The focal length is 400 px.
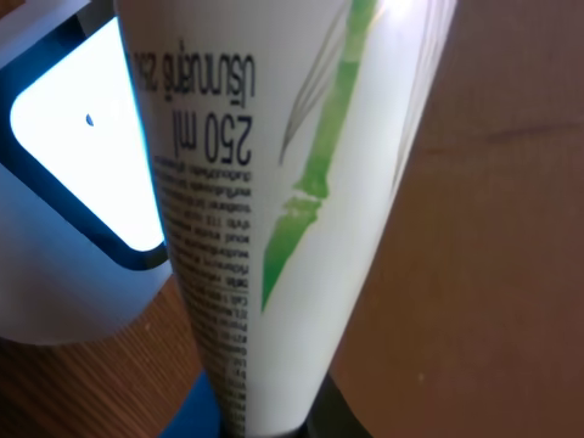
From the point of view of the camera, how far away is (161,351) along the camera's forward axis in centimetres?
21.2

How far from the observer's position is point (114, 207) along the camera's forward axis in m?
0.115

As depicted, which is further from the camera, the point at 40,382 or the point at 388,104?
the point at 40,382

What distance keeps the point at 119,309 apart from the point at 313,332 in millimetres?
94

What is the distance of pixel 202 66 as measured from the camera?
0.048 metres

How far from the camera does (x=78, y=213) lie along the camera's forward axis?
0.354 feet

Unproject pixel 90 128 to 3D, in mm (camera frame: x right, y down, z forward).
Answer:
(-56, -25, 106)

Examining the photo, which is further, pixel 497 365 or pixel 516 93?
pixel 497 365

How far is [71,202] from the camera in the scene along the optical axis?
0.346 ft

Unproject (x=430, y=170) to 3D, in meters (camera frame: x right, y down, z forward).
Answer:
(0.077, -0.027, 0.226)

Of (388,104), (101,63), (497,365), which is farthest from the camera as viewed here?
(497,365)

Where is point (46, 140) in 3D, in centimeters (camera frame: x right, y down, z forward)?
(-6.3, -2.0, 9.7)

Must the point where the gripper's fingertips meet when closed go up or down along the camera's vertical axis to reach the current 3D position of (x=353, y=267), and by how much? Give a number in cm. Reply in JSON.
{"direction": "up", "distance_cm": 2.7}

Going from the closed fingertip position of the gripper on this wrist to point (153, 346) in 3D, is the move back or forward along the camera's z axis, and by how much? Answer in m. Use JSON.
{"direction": "forward", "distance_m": 0.112}

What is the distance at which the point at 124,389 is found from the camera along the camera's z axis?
187 mm

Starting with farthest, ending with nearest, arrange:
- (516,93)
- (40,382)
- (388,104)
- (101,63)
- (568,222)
(568,222) > (516,93) > (40,382) > (101,63) > (388,104)

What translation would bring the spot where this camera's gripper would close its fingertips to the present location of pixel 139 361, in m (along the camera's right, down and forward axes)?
(-0.072, 0.039, 0.103)

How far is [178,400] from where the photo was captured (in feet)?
0.723

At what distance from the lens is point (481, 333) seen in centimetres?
28.0

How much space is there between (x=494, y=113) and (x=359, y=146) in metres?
0.177

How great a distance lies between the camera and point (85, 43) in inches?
4.00

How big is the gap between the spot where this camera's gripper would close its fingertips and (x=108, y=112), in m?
0.081

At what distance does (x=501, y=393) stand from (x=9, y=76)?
0.353m

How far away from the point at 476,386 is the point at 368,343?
0.279ft

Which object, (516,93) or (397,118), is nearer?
(397,118)

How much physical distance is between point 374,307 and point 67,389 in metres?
0.208
